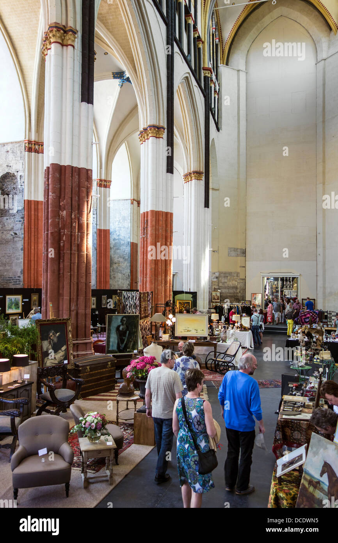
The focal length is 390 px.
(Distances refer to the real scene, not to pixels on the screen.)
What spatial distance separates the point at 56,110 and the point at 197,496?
8.04 m

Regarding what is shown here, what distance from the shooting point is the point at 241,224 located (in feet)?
83.9

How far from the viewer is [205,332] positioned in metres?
10.7

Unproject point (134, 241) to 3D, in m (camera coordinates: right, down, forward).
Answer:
(-2.40, -2.12, 27.44)

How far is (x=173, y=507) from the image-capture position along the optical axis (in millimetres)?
3844

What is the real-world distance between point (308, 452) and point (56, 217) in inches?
282

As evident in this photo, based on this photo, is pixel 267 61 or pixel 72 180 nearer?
pixel 72 180

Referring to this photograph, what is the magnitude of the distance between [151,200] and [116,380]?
24.1 ft

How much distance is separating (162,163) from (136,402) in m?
9.94

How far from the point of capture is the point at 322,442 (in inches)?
102

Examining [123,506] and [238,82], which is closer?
[123,506]

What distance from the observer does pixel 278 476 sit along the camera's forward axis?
3119 millimetres

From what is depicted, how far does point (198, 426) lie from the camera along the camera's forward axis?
130 inches

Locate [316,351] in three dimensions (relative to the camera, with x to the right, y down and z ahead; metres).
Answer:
(3.05, 1.65, 8.06)

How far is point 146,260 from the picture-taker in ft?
47.1

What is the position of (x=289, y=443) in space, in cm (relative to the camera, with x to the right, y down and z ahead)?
(132, 187, 426)

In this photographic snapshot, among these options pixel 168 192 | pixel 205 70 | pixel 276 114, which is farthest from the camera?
pixel 276 114

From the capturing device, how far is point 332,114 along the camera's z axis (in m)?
23.5

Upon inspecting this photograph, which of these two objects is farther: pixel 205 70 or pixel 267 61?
pixel 267 61

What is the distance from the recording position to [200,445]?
10.9 feet

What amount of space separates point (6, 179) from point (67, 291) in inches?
358

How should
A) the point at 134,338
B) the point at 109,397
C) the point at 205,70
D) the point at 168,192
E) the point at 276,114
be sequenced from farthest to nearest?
1. the point at 276,114
2. the point at 205,70
3. the point at 168,192
4. the point at 134,338
5. the point at 109,397

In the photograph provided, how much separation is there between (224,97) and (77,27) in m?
18.6
